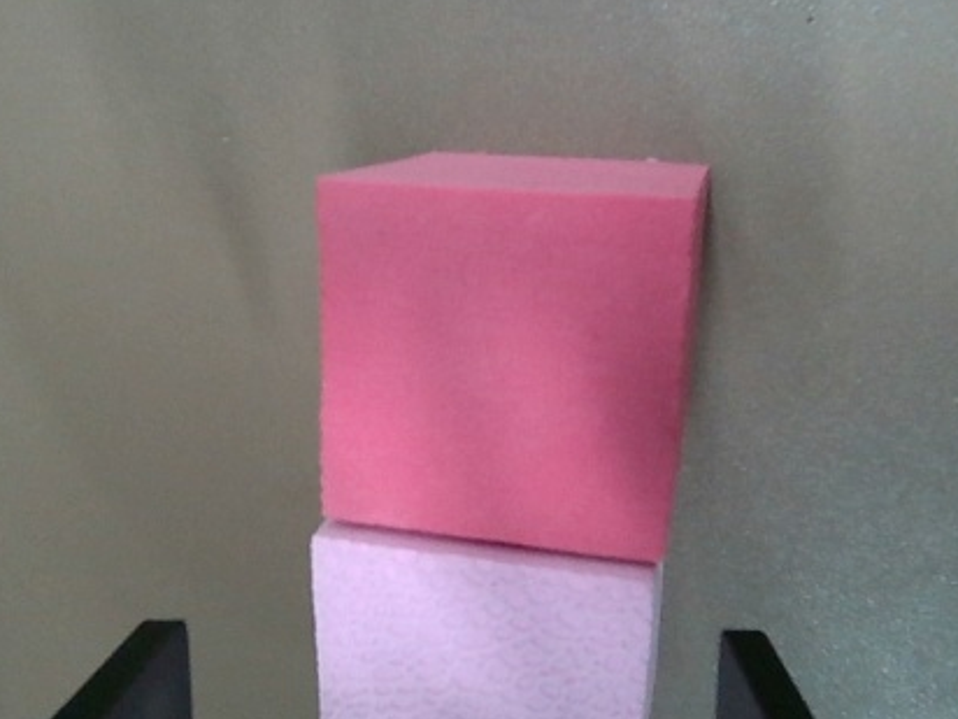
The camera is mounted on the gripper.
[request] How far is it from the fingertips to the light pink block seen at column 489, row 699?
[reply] 0.010 m
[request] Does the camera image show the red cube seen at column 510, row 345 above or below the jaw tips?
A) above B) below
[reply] A)
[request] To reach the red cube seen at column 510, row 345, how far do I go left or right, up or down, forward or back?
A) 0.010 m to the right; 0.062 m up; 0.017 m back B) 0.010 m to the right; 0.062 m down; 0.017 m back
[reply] A)
